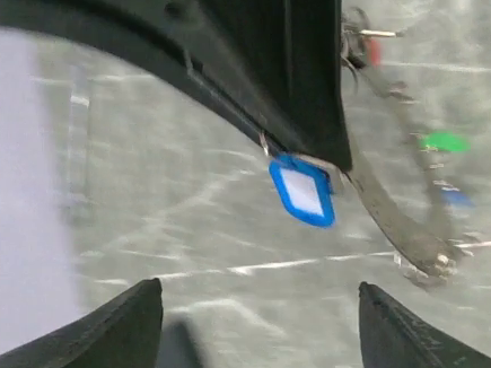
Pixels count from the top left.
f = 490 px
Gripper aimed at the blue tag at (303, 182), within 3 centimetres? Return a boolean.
true
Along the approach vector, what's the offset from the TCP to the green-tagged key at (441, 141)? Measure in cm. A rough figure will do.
21 centimetres
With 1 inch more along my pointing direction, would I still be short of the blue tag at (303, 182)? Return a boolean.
true
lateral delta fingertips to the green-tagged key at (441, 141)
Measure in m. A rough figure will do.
0.13 metres to the right
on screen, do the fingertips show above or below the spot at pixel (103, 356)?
above
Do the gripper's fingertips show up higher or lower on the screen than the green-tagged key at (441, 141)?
lower
